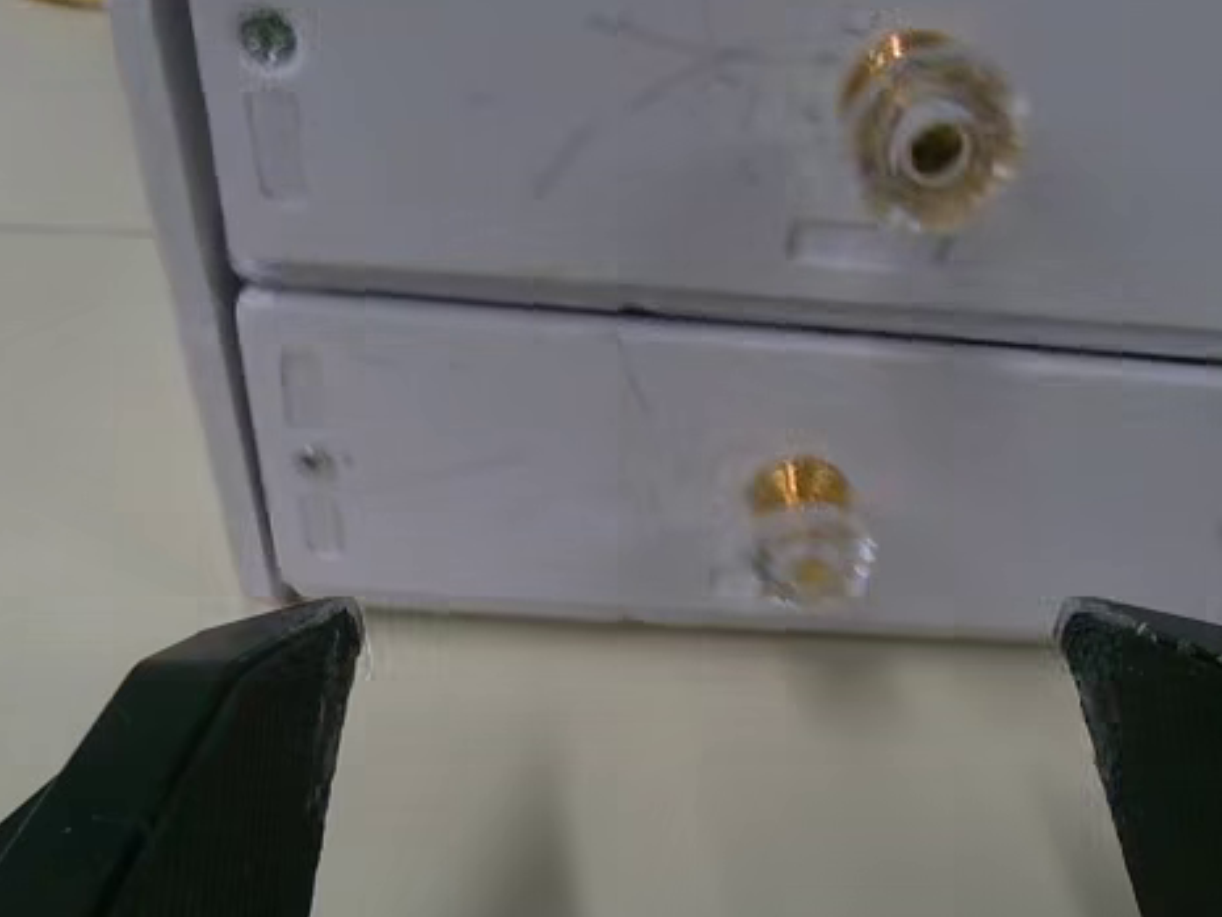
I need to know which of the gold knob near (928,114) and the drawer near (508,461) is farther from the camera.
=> the drawer
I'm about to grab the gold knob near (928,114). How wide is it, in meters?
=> 0.018 meters
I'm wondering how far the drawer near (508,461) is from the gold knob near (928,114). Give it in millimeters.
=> 70 millimeters
